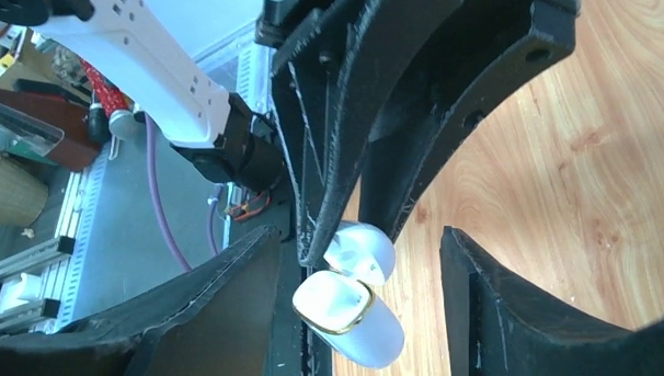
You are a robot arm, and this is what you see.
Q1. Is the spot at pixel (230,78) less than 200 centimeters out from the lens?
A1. yes

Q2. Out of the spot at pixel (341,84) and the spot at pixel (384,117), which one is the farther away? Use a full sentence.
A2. Of the spot at pixel (341,84) and the spot at pixel (384,117), the more distant from the viewpoint is the spot at pixel (384,117).

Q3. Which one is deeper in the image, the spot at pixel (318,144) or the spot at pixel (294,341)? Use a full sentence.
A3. Between the spot at pixel (318,144) and the spot at pixel (294,341), the one that lies farther from the camera is the spot at pixel (294,341).

